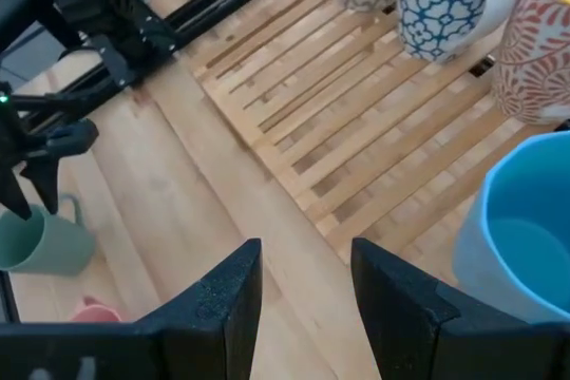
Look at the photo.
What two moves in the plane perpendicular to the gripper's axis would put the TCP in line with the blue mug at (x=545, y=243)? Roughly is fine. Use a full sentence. The sideways and vertical offset from the gripper's axis to the blue mug at (x=545, y=243) is 16 cm to the right and 5 cm down.
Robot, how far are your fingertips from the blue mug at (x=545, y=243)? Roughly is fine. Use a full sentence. The distance from the fingertips to the blue mug at (x=545, y=243) is 19 cm.
